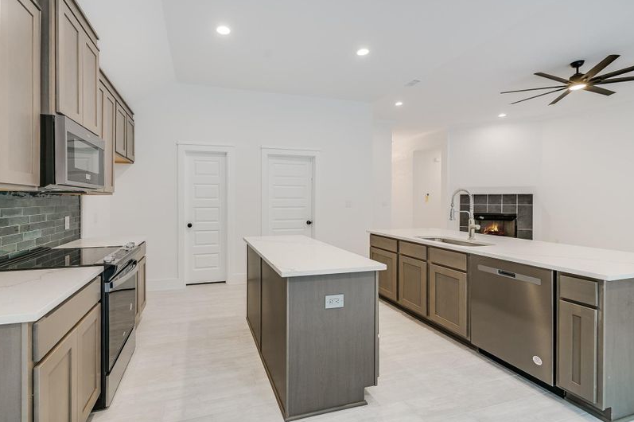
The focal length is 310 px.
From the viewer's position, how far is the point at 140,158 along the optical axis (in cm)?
408

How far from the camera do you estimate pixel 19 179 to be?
137 centimetres

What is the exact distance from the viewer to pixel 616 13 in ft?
8.95

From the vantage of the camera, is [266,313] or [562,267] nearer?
[562,267]

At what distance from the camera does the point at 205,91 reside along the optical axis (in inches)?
172

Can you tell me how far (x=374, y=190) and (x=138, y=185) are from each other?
4.18 meters

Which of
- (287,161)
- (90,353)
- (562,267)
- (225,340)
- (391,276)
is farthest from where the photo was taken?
(287,161)

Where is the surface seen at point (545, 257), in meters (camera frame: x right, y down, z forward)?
(1.52, 0.31, 2.16)

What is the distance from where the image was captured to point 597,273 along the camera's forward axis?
1759 mm

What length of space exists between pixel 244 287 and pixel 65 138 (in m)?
3.15

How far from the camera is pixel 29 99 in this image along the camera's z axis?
1.43 m

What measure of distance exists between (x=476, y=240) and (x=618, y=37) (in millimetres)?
2393

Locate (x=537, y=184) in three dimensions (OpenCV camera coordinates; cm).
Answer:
(412, -51, 602)

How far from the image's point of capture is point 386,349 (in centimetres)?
264

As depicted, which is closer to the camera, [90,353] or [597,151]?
[90,353]

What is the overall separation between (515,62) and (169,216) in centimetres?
474

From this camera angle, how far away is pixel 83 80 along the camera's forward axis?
1933 mm

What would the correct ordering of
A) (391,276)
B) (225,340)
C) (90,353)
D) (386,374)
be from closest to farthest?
1. (90,353)
2. (386,374)
3. (225,340)
4. (391,276)

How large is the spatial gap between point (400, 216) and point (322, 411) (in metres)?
7.17

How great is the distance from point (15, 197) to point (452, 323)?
11.3 ft

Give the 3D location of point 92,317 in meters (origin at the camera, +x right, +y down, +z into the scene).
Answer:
(-1.22, 0.58, 1.65)

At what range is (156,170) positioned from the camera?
415 centimetres

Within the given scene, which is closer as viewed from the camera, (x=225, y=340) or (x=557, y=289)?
(x=557, y=289)
